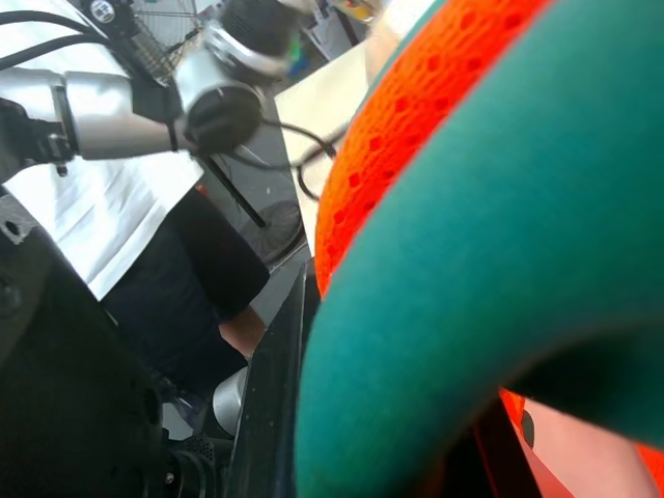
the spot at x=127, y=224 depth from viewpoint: 66 cm
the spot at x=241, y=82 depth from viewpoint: 31 cm
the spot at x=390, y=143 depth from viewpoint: 6 cm
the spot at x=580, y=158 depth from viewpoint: 4 cm
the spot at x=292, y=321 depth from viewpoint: 7 cm
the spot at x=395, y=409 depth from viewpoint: 5 cm
